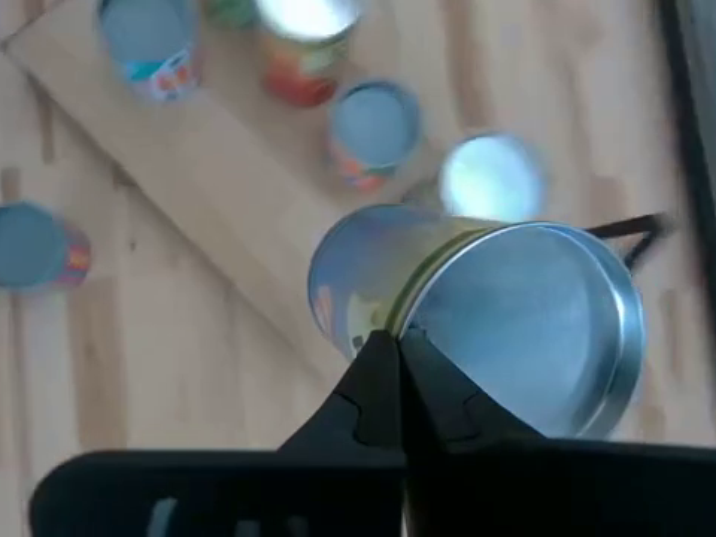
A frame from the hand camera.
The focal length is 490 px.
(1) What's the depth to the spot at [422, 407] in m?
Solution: 0.074
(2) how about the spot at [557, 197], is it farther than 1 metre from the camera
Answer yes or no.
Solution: No
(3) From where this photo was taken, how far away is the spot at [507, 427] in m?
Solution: 0.065
